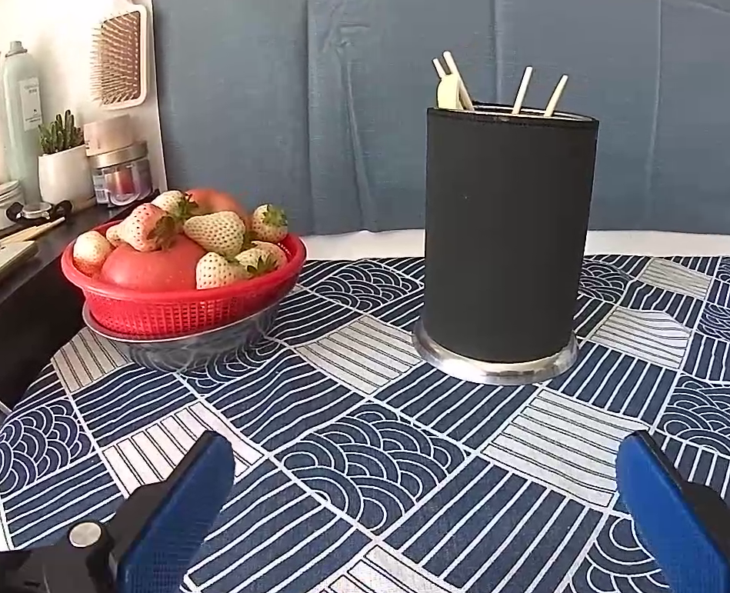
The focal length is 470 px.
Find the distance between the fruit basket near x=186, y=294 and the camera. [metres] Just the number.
0.249
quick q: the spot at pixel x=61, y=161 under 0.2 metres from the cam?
no
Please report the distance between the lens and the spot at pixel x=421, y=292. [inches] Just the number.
15.8
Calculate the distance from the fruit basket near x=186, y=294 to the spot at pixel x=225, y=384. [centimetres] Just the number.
7.3
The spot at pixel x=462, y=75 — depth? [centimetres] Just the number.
45.3
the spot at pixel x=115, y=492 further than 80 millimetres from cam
yes
